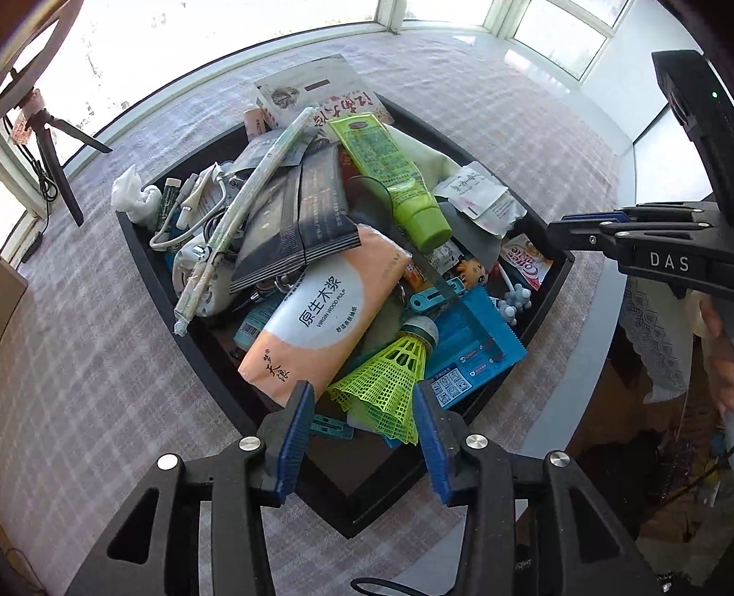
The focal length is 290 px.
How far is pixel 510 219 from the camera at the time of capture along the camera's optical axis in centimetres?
22.9

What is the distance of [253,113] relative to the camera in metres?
0.229

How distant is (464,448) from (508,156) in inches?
15.91

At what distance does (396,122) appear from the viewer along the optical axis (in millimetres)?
285

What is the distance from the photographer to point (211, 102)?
1.000 ft

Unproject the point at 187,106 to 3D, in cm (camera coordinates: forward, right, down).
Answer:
(30.0, -27.2, -29.7)

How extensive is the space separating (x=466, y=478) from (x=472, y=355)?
0.134 meters

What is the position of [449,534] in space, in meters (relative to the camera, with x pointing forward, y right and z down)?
(0.171, 0.069, 0.196)

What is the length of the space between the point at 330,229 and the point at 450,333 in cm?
11.4

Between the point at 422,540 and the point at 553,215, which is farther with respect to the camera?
the point at 553,215

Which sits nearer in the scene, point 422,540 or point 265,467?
point 265,467

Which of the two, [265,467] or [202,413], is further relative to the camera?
[202,413]

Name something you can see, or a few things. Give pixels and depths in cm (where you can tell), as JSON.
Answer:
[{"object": "blue toothed card", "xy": [476, 342], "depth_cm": 19.0}, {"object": "pink checked tablecloth", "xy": [89, 370]}, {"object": "peach tissue pack", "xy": [322, 318], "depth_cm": 13.4}, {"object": "lime-green squeeze tube", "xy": [392, 169], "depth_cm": 20.4}, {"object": "yellow-green plastic mesh shuttlecock", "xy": [392, 384]}, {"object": "black rectangular tray", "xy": [205, 351]}]

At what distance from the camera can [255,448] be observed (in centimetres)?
6.9

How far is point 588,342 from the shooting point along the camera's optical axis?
25.2 centimetres

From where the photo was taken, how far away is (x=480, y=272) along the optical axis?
0.215 metres

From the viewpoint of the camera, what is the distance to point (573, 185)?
0.353 meters

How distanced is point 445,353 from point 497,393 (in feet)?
0.252
